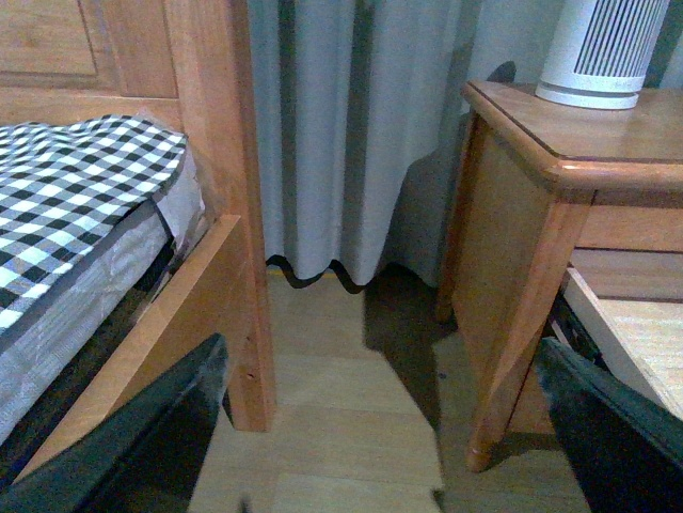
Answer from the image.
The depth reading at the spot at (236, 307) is 0.446 metres.
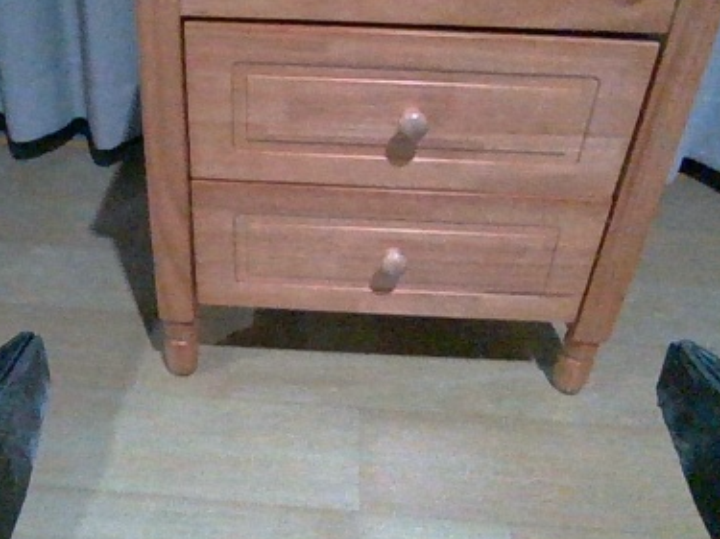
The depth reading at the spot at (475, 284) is 0.707 metres.
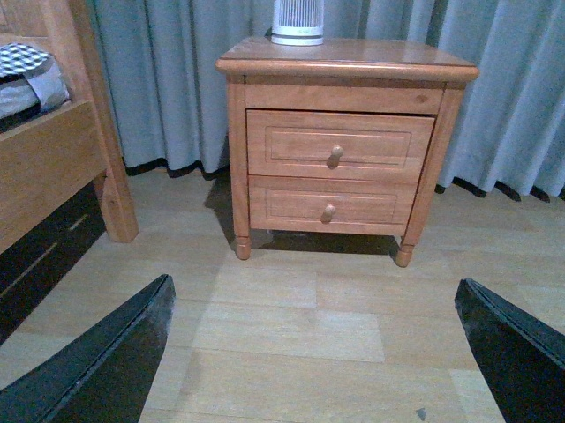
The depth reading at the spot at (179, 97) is 1.052 metres.
